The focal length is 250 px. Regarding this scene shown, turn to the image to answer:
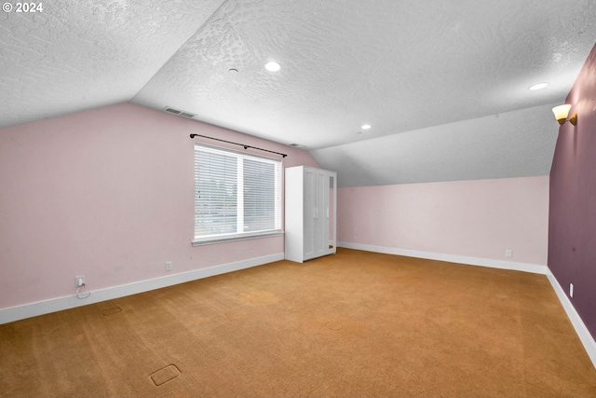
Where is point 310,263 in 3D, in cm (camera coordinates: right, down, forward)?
(26, 134, 518)

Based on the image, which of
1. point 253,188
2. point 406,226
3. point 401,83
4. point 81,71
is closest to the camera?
point 81,71

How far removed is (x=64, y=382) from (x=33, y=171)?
7.41 feet

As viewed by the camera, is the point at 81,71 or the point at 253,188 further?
the point at 253,188

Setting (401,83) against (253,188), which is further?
(253,188)

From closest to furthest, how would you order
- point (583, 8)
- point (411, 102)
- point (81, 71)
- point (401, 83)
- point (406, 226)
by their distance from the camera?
point (583, 8), point (81, 71), point (401, 83), point (411, 102), point (406, 226)

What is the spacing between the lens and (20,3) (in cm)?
113

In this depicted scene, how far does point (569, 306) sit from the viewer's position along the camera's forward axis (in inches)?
106

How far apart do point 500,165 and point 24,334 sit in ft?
22.8

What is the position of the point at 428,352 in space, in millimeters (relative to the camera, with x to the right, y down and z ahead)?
(1076, 1264, 2047)

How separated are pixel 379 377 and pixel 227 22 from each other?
2.76 metres

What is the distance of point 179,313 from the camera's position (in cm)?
278

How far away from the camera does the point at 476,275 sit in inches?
171

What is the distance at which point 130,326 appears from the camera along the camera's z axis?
2479mm

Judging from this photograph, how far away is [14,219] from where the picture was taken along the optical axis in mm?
2602

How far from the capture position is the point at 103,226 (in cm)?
315

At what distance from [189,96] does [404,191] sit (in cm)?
511

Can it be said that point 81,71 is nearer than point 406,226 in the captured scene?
Yes

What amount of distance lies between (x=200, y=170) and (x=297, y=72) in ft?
8.01

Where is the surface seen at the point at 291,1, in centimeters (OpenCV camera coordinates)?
(-4, -126, 159)

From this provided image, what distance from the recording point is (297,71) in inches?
97.7

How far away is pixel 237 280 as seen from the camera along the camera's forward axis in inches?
157

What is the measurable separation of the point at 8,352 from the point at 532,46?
498 cm
